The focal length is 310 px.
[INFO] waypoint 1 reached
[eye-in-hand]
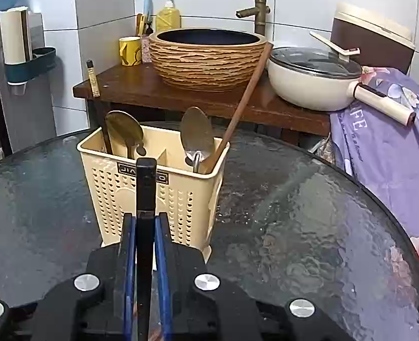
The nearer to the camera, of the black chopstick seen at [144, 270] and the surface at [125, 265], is the surface at [125, 265].
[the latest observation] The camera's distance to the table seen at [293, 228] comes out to 17.4 in.
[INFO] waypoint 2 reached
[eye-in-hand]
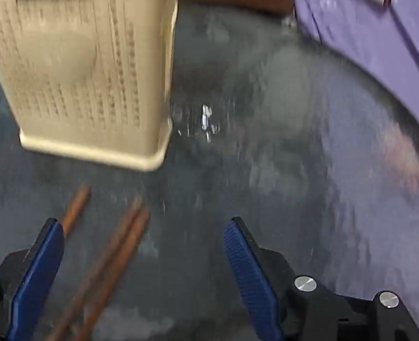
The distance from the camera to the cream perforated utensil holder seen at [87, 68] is 7.0 in.
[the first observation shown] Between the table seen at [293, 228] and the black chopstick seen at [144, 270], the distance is 14.1 in.
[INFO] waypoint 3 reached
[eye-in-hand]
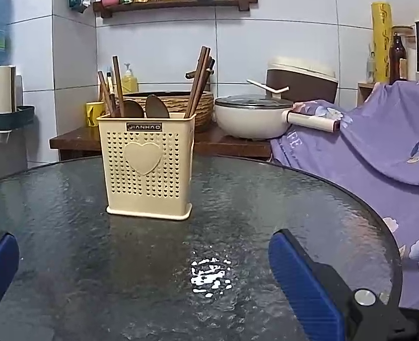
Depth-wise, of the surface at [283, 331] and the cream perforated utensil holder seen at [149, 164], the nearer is the surface at [283, 331].
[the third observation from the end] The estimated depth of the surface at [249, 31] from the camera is 44.5 in.
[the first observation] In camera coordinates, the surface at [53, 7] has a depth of 33.1 in.
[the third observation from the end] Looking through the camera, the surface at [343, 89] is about 28.9 in away.
